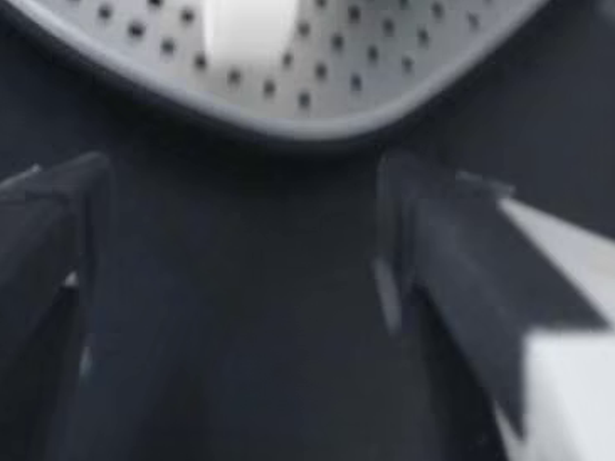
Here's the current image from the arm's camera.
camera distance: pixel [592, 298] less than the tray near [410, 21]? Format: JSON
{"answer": true}
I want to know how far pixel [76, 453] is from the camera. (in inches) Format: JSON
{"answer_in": 10.8}
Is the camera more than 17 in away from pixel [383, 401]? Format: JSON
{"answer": false}
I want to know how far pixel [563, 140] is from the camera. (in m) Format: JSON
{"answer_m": 0.308}
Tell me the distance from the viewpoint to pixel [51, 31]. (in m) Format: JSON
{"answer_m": 0.260}
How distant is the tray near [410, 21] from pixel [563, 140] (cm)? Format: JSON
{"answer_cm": 6.5}
